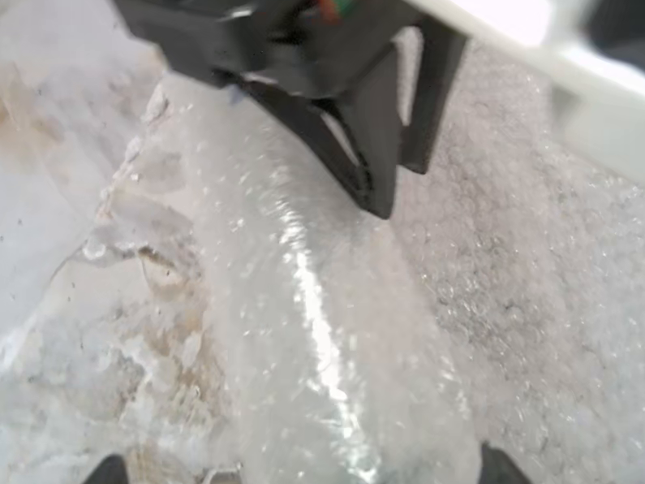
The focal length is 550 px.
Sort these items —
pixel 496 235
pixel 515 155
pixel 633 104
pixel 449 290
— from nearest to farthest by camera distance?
1. pixel 633 104
2. pixel 449 290
3. pixel 496 235
4. pixel 515 155

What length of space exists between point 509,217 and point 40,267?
23.3 cm

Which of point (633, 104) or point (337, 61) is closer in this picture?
point (633, 104)

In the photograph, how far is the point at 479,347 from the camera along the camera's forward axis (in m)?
0.266

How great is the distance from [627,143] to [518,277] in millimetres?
206

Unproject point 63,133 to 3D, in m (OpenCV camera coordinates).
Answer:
(-0.115, -0.046, 0.234)

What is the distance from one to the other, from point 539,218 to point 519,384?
9.1 centimetres

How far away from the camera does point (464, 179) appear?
30.4cm

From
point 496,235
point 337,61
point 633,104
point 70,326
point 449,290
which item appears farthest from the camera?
point 496,235

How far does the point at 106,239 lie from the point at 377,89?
14.2 cm

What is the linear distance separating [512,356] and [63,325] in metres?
0.199

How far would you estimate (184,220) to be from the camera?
240 mm

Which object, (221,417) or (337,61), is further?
(221,417)

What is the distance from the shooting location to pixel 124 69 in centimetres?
25.6

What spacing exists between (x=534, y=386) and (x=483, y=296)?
0.143ft

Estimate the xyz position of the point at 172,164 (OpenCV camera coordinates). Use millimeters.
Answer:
(-69, -34, 247)

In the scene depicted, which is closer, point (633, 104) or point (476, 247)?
point (633, 104)

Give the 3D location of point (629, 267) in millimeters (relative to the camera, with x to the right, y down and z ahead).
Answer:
(175, 11, 321)

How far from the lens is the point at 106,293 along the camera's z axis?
217 millimetres

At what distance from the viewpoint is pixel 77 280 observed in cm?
21.5

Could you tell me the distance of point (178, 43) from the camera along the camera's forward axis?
0.126 metres

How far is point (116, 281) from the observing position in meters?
0.220

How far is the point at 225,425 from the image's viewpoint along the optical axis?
0.215 m
